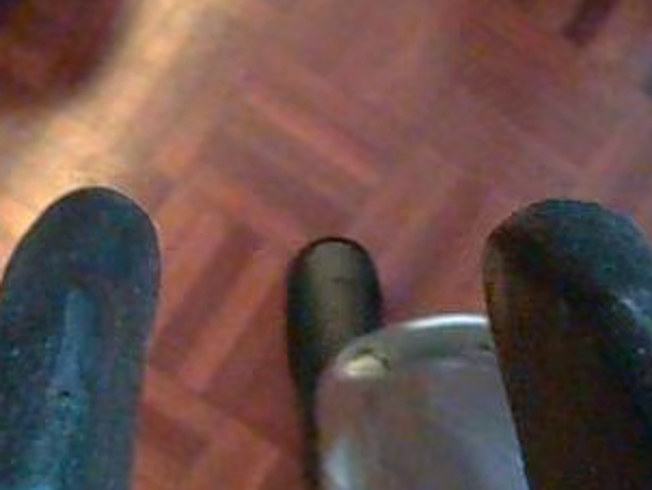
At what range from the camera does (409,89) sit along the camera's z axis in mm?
649

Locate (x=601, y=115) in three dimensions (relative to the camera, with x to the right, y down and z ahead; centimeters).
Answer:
(20.2, -9.6, 66.6)

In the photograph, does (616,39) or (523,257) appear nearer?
(523,257)

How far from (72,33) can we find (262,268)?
0.720ft

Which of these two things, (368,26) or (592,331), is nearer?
(592,331)

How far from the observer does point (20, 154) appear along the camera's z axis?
0.616 meters

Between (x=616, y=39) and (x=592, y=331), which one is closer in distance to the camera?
(x=592, y=331)

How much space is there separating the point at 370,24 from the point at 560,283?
0.580 meters

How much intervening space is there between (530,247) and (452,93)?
0.573 metres

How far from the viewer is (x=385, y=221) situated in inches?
25.68

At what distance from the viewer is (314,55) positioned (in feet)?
2.098

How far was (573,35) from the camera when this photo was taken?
661 mm

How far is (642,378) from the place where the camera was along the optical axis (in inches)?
2.79

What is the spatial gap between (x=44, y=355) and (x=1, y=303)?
0.010 meters

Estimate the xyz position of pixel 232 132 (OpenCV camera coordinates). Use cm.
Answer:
(-7.0, -8.2, 63.6)

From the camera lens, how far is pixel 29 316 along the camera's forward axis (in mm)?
70

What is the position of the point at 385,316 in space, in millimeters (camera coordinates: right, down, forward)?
(41, 52, 656)

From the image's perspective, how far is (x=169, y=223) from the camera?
2.080 ft

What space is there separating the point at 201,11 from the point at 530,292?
0.573 m

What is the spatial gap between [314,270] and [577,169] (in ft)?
0.695

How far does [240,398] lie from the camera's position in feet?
2.123
